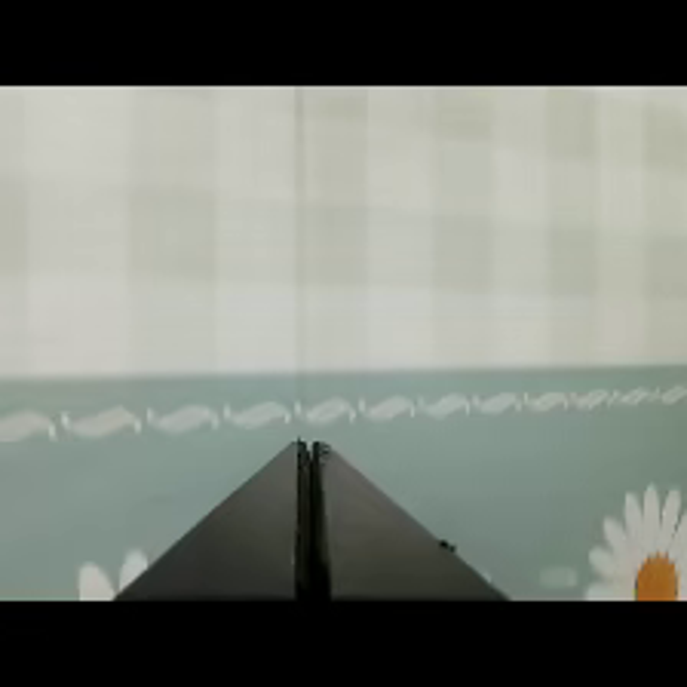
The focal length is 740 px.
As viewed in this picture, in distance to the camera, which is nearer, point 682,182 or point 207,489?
point 207,489

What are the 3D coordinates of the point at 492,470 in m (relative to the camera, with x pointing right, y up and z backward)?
(0.092, -0.062, -0.393)

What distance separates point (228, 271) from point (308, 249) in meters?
0.041

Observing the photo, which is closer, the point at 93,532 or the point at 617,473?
the point at 93,532

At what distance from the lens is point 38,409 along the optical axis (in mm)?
294

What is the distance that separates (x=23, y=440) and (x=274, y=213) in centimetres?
14.6

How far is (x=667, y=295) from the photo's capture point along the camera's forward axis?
17.83 inches

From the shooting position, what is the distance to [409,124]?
369mm

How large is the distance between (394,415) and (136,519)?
13.3 centimetres

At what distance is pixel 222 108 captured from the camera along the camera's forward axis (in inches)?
12.83

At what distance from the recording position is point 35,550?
0.962 feet

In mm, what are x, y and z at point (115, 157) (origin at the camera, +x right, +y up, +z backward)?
(-85, 82, -305)

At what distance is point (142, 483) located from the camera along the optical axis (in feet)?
1.024

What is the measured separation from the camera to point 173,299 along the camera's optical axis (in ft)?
1.042

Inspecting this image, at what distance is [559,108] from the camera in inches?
16.27

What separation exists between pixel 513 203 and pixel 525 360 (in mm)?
85

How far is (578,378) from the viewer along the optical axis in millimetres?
420

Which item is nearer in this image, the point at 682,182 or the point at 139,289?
the point at 139,289

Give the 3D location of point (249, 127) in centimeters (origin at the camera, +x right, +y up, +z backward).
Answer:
(-3.2, 10.3, -33.2)

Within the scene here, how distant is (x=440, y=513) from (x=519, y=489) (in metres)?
0.053

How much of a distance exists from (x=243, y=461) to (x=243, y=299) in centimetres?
7.3
